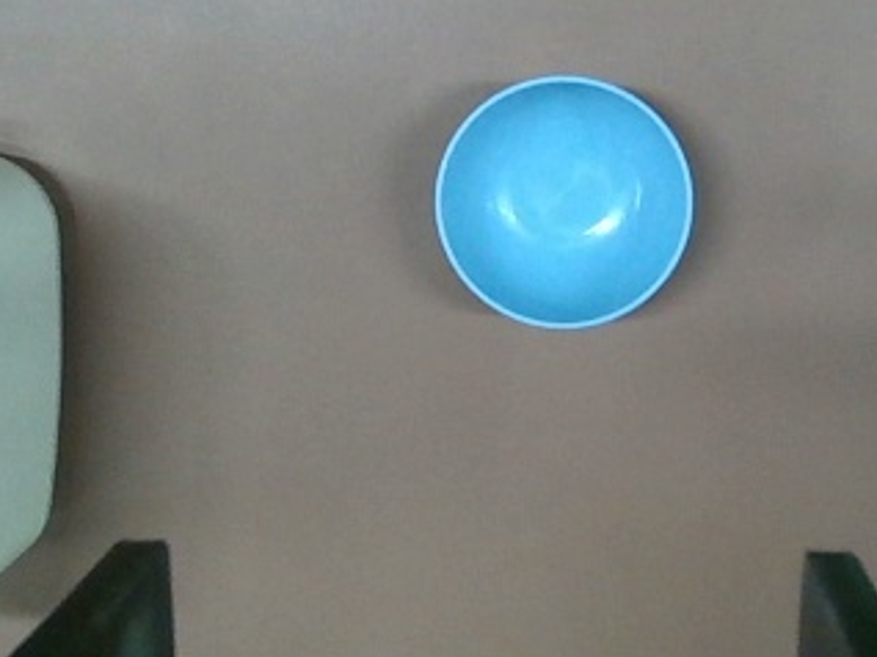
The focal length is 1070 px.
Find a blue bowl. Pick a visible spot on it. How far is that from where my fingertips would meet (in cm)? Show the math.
Where the fingertips would meet: pixel (487, 609), depth ~ 16.4 cm
Blue bowl: pixel (561, 180), depth ~ 60.7 cm
Forward = object depth - fingertip depth = 60.7 - 16.4 = 44.3 cm
Right of the fingertips ~ 1.4 cm
Down from the fingertips ~ -7.6 cm
Distance = sqrt(forward**2 + right**2 + down**2) = sqrt(44.3**2 + 1.4**2 + (-7.6)**2) = 45.0 cm
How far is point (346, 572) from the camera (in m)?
0.66
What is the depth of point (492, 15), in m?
0.60
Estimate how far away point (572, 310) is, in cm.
58.7
